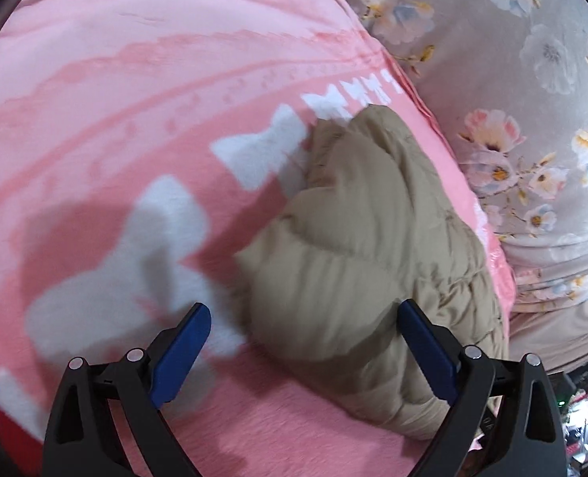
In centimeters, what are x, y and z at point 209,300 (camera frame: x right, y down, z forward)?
(-4.3, 3.1, 11.6)

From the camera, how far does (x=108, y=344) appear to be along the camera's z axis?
76 millimetres

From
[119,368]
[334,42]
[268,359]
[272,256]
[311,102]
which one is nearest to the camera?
[119,368]

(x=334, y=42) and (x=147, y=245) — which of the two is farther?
(x=334, y=42)

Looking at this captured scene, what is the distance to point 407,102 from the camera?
575 millimetres

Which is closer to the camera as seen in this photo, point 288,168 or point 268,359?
point 268,359

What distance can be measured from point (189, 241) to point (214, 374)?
0.069 metres

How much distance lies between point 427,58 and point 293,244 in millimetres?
761

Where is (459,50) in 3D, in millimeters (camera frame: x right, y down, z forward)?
(456, -523, 406)

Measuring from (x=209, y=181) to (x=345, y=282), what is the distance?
9.8 centimetres

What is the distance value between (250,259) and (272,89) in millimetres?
200

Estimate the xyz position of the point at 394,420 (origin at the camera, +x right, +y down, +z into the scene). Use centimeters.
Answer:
(6.4, 12.0, 11.7)

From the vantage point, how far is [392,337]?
105mm

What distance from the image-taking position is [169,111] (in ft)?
0.443

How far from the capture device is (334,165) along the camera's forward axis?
126 millimetres

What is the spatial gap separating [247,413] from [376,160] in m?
0.156

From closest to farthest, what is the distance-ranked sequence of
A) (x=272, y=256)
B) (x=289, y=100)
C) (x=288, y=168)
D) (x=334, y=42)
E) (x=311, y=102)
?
(x=272, y=256)
(x=288, y=168)
(x=289, y=100)
(x=311, y=102)
(x=334, y=42)

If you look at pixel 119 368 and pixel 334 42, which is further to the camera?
pixel 334 42

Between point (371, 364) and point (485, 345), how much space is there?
0.244 m

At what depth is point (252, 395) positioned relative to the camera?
0.355 ft

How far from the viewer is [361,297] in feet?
0.329

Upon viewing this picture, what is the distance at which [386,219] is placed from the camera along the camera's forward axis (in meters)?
0.116

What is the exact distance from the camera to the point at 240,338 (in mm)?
118
